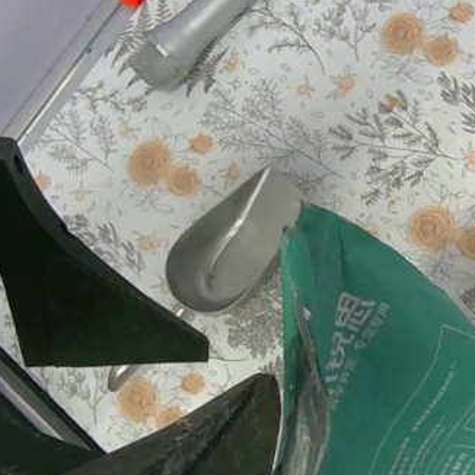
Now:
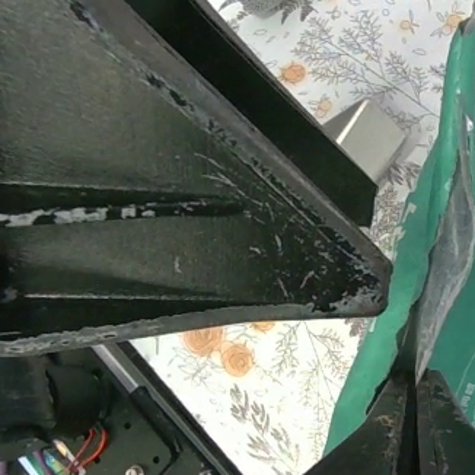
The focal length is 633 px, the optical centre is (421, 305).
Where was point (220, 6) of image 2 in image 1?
[127, 85]
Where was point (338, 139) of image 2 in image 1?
[246, 207]
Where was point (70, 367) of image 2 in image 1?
hidden
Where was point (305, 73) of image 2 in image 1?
[212, 143]
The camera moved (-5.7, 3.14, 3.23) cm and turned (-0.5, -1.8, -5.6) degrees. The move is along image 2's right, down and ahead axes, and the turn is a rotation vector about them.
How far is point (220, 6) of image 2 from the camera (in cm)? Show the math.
In image 1: (127, 85)
Lens distortion: small
Without the rotation = (127, 85) rotated by (0.5, 1.8, 5.6) degrees = (173, 55)
Parallax in y = 55 − 6 = 49 px
Pixels from centre = 55 − 305 = -250 px
Depth = (focal length × move down − pixels from centre × move ahead) ÷ parallax = (633 × 3.14 − (-250) × 3.23) ÷ 49 = (1987.62 − (-807.5)) ÷ 49 = 2795.12 ÷ 49 = 57.0 cm
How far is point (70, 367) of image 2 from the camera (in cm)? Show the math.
In image 1: hidden, so can't triangulate
Depth by eye ≈ 51.9 cm
